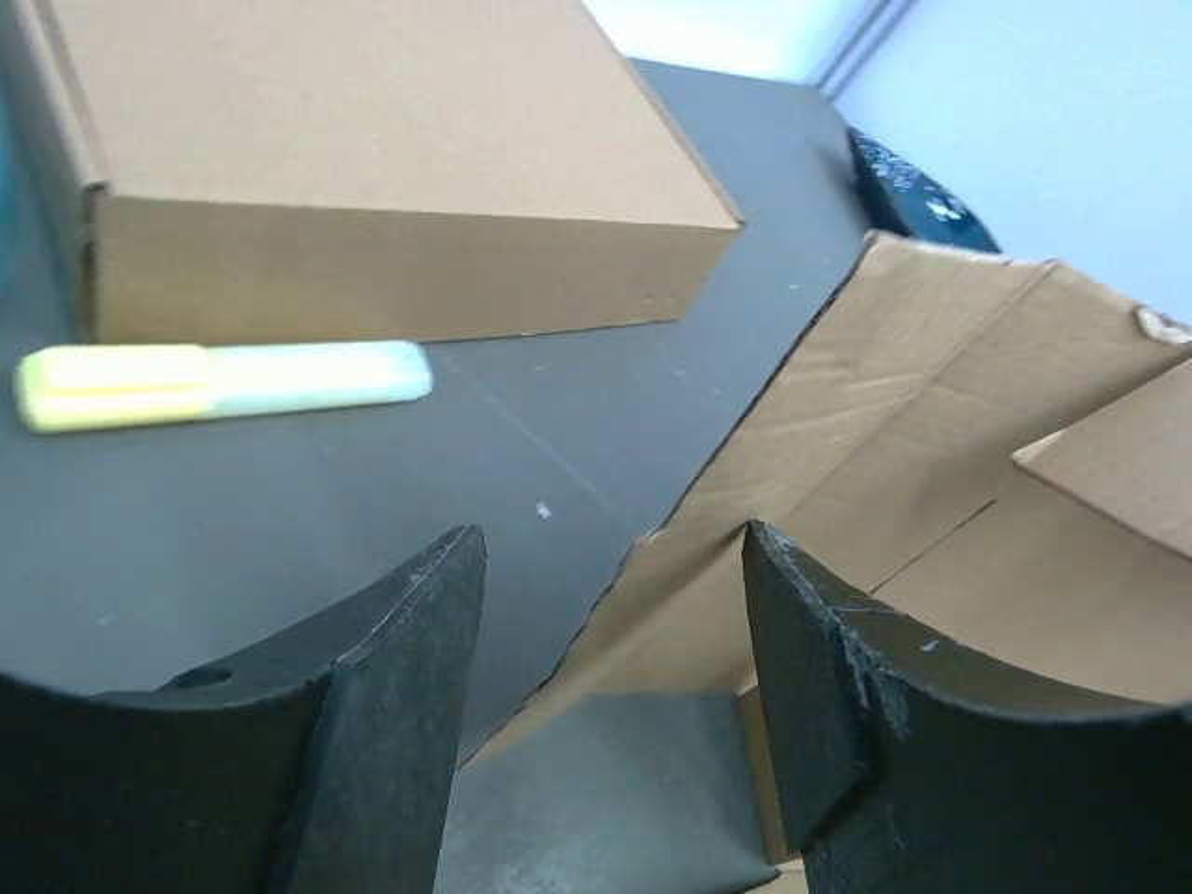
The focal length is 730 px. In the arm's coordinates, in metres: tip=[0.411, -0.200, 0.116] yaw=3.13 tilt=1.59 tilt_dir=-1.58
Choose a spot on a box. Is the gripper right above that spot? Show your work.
Box: pixel (267, 168)
Where the gripper would land: (610, 541)
Error right in the picture ≈ -0.098 m
Error up in the picture ≈ 0.114 m
Picture right, in the arm's axes = (cos(yaw), sin(yaw)) = (cos(3.13), sin(3.13)) = (-1.000, 0.012)
Picture up, in the arm's axes = (-sin(yaw), cos(yaw)) = (-0.012, -1.000)
Move = error right × picture right + error up × picture up = -0.098 × (-1.000, 0.012) + 0.114 × (-0.012, -1.000) = (0.097, -0.115) m
Target = tip + move = (0.411, -0.200) + (0.097, -0.115) = (0.508, -0.315) m
Length of the move = √(0.097² + (-0.115)²) = 0.150 m
Lined up (within 0.02 m)? 0.150 ≥ 0.02, so no
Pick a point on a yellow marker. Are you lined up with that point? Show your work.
Yellow marker: pixel (71, 390)
Where the gripper would land: (610, 541)
Error right in the picture ≈ -0.125 m
Error up in the picture ≈ 0.055 m
Picture right, in the arm's axes = (cos(yaw), sin(yaw)) = (cos(3.13), sin(3.13)) = (-1.000, 0.012)
Picture up, in the arm's axes = (-sin(yaw), cos(yaw)) = (-0.012, -1.000)
Move = error right × picture right + error up × picture up = -0.125 × (-1.000, 0.012) + 0.055 × (-0.012, -1.000) = (0.124, -0.057) m
Target = tip + move = (0.411, -0.200) + (0.124, -0.057) = (0.535, -0.257) m
Length of the move = √(0.124² + (-0.057)²) = 0.136 m
Lined up (within 0.02 m)? 0.136 ≥ 0.02, so no
